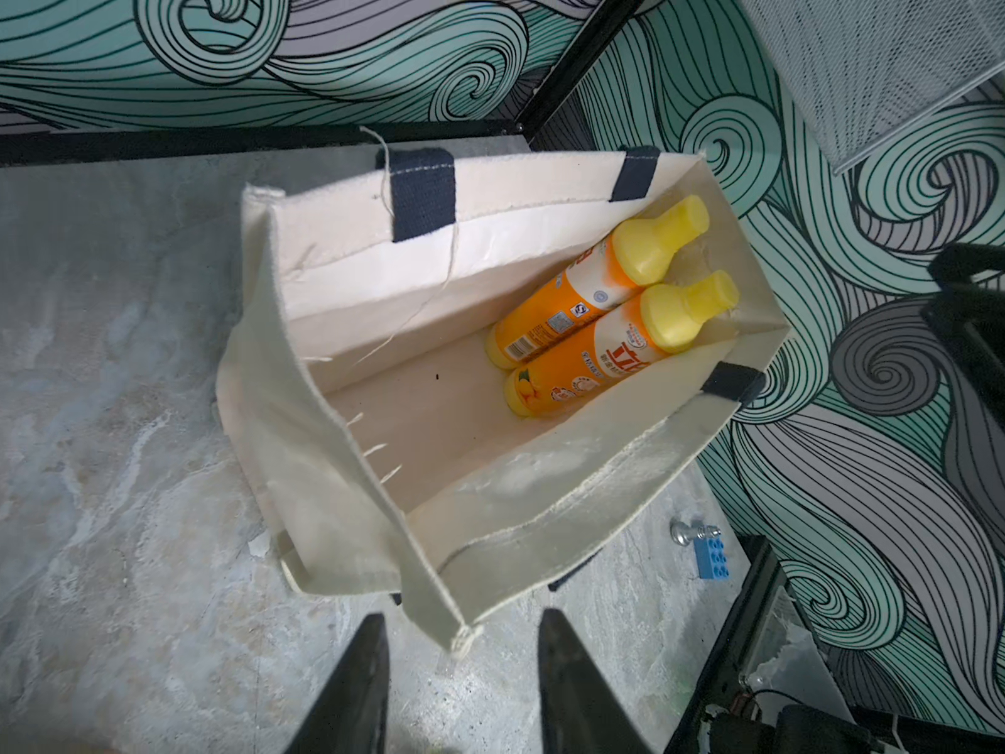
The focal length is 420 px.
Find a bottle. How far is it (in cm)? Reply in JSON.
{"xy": [623, 265], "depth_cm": 32.6}
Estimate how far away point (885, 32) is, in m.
0.38
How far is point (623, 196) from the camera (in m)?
0.29
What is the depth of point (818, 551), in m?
0.62
